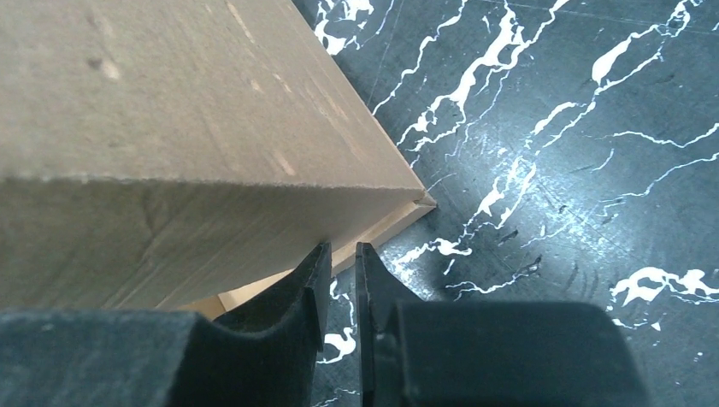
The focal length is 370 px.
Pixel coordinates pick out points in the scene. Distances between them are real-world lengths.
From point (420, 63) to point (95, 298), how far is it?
8.67 inches

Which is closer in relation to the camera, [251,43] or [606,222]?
[251,43]

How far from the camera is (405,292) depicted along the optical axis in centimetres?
9.1

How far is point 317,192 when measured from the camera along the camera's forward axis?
4.34 inches

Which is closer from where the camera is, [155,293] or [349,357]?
[155,293]

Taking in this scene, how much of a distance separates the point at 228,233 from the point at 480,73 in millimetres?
195

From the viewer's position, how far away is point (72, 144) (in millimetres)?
56

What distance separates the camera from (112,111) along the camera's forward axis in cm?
6.6

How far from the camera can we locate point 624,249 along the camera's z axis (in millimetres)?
203

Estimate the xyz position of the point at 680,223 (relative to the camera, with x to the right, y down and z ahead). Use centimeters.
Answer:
(17.1, 1.1, 19.5)

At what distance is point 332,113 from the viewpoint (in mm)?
159

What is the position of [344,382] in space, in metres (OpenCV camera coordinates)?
(-0.010, 0.125, 0.257)

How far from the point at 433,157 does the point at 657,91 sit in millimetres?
125

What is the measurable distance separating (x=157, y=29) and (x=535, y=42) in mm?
208

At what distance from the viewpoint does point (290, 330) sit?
6.7cm

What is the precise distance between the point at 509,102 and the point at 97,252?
221 mm

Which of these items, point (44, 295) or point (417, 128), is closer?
point (44, 295)

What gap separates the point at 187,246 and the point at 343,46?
0.214 m

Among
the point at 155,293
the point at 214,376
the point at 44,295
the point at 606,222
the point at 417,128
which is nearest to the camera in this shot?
the point at 214,376

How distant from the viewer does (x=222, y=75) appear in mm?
104

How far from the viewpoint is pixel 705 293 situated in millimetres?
191

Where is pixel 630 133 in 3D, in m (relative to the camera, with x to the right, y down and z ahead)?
(0.150, -0.039, 0.203)

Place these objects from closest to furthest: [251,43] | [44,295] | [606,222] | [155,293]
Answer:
[44,295]
[155,293]
[251,43]
[606,222]
